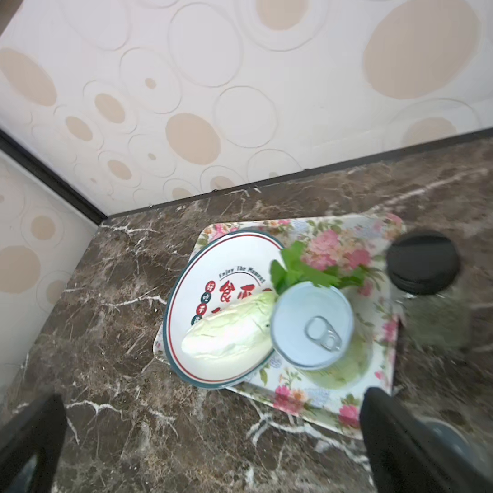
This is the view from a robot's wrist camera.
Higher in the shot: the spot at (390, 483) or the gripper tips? The gripper tips.
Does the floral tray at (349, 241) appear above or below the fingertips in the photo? Above.
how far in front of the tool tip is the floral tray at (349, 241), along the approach 24.7 cm.
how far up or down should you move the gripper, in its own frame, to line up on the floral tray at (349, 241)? Down by 7.9 cm.
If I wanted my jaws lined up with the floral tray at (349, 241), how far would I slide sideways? Right by 16.3 cm.
